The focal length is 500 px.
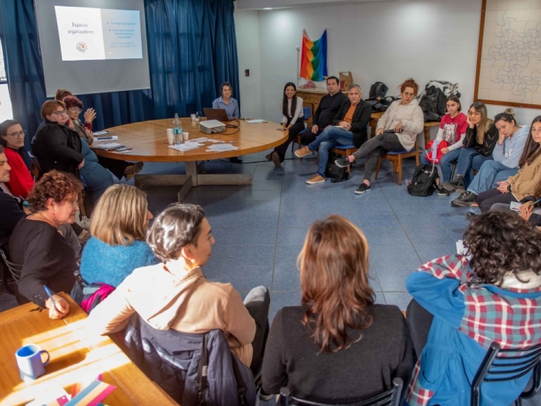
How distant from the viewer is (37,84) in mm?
6079

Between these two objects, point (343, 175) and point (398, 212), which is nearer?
point (398, 212)

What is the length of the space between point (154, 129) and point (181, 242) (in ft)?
14.7

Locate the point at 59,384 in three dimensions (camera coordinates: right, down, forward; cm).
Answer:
(-65, 56, 155)

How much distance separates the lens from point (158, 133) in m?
5.70

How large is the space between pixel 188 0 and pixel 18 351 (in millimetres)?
7130

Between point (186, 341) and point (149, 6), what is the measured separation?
6685mm

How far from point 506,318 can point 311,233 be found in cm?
70

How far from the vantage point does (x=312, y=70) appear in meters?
8.12

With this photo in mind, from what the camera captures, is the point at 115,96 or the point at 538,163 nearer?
the point at 538,163

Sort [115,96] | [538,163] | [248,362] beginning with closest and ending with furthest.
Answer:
[248,362] → [538,163] → [115,96]

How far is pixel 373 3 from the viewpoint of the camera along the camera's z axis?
281 inches

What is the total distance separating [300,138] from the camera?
6646mm

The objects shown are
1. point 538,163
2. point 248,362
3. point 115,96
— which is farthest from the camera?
point 115,96

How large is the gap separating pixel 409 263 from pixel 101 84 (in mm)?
5028

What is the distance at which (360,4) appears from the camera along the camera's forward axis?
7300mm

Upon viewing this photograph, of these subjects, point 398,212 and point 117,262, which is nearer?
point 117,262

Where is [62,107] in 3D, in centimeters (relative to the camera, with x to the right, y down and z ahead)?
(-182, -84, 443)

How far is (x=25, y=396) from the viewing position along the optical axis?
1.51 meters

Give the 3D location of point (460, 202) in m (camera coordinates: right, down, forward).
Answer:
(1.84, -0.01, 4.82)

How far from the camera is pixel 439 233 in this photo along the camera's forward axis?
168 inches

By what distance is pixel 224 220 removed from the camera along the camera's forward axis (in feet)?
15.2

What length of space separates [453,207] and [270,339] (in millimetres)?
3832
